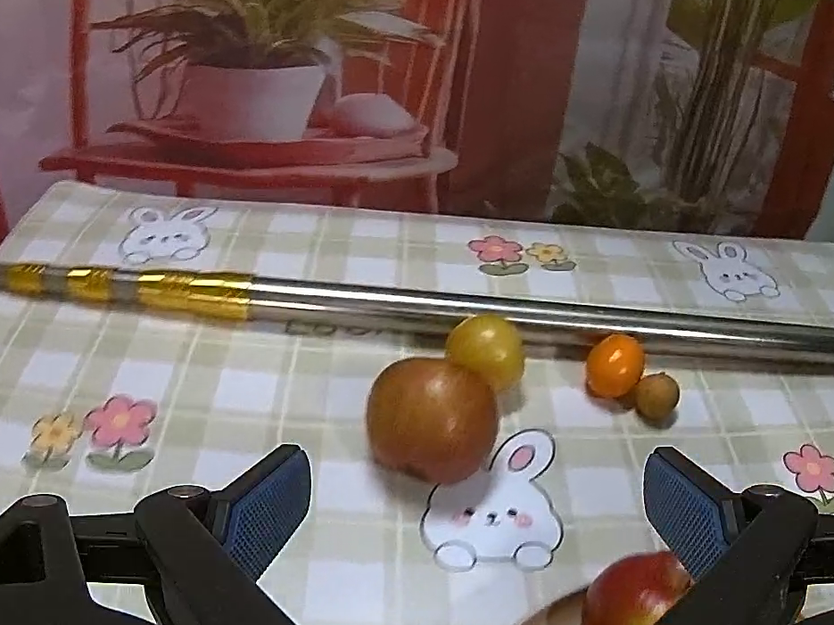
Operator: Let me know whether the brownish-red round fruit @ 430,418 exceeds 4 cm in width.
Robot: Yes
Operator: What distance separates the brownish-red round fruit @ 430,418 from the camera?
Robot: 30.5 cm
